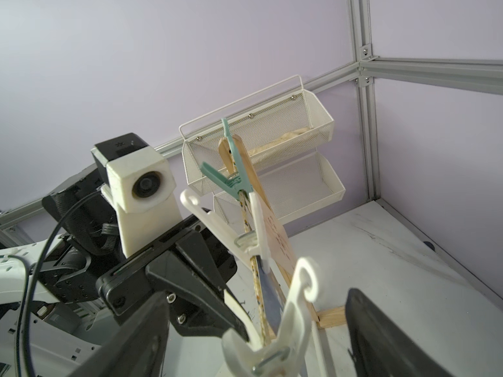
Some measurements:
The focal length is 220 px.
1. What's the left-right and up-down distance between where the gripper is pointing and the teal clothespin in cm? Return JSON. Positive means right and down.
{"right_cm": -1.1, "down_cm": -0.5}
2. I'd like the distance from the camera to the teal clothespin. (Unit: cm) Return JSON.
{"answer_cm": 17.9}
